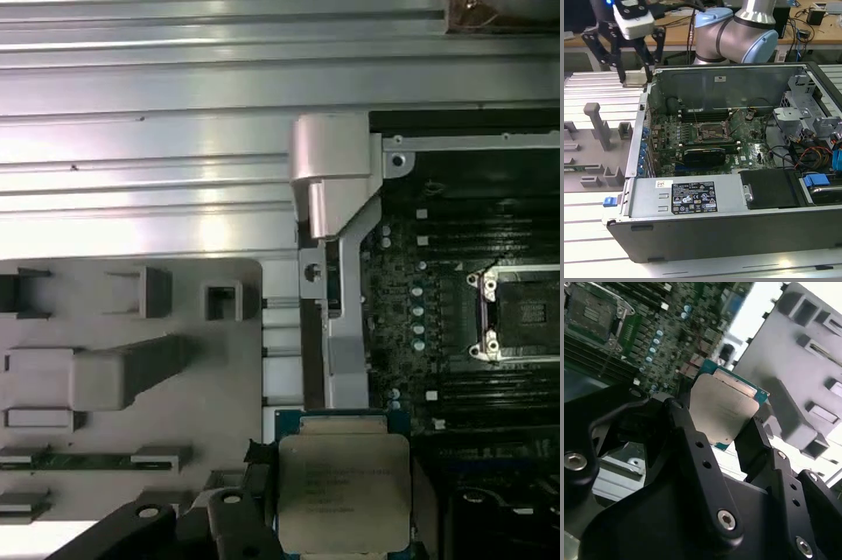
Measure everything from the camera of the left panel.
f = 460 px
<question>What distance is the spot at pixel 482,98 from the camera at (cm)?</question>
<answer>37.4 cm</answer>
<question>How far from the camera would you say the spot at pixel 231,532 is (cm)?</question>
<answer>9.8 cm</answer>
<question>How far away does the spot at pixel 200,235 sit from the point where this was shot (cm)?</question>
<answer>38.4 cm</answer>
<question>How far off is the square socket seen at 534,313 from whoever took this picture (cm)?</question>
<answer>34.3 cm</answer>
<question>The square socket seen at 534,313 and the spot at pixel 202,210: distance (cm)?</question>
<answer>27.6 cm</answer>
